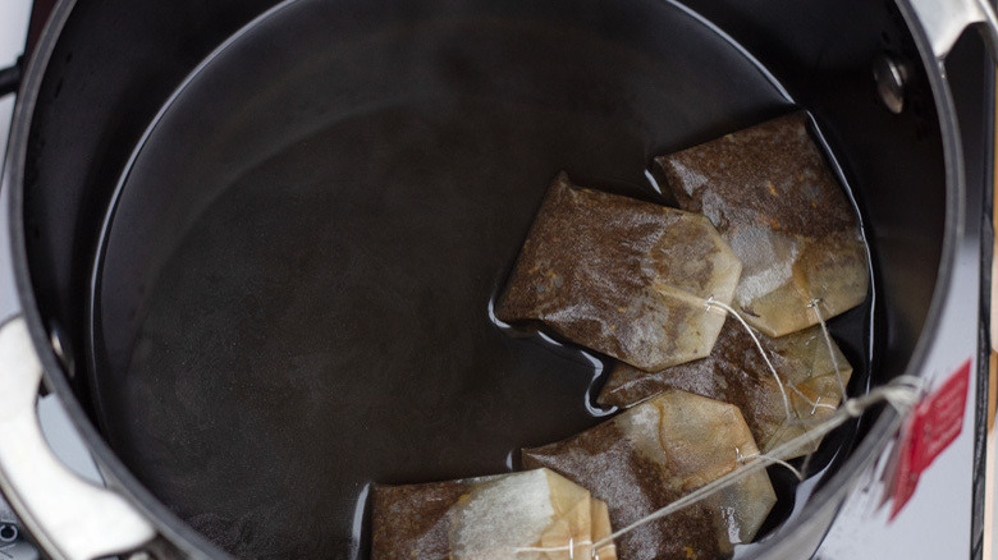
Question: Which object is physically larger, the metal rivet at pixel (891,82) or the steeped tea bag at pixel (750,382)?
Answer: The steeped tea bag.

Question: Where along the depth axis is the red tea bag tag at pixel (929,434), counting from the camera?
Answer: Around 29.9cm.

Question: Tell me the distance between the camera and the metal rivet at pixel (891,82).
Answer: Around 34.3cm.

